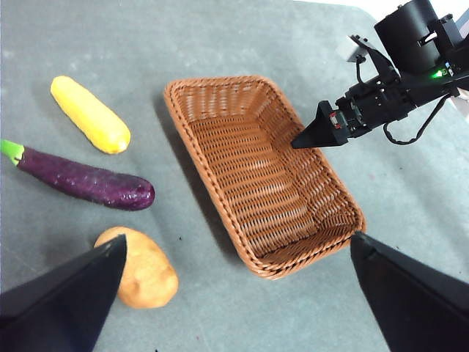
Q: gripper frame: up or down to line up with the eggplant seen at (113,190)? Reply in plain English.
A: Shift down.
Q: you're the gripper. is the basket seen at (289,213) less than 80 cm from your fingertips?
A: yes
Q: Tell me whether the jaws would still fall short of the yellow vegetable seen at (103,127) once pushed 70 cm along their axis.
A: no
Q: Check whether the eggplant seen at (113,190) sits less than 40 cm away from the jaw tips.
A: yes
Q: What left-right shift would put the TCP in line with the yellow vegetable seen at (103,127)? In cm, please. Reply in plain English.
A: Approximately 16.7 cm left.
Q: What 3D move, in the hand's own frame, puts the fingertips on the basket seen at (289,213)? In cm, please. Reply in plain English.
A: Move the gripper 7.1 cm right, 14.6 cm down and 31.7 cm forward.
